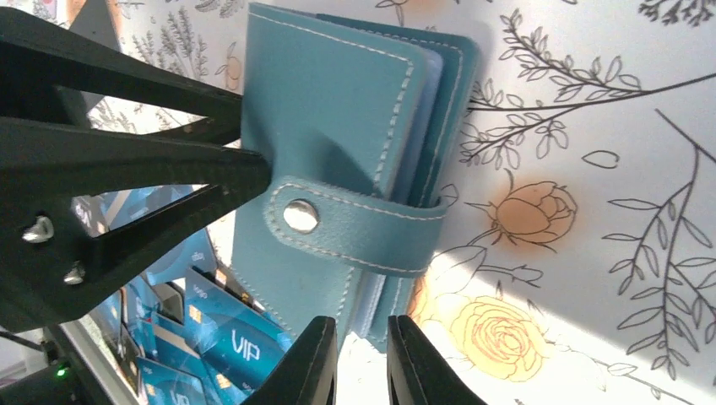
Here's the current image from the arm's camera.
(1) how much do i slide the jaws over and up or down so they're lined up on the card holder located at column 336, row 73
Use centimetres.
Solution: About 0.9cm left and 6.2cm up.
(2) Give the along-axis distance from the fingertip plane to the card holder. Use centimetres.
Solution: Looks like 3.0cm.
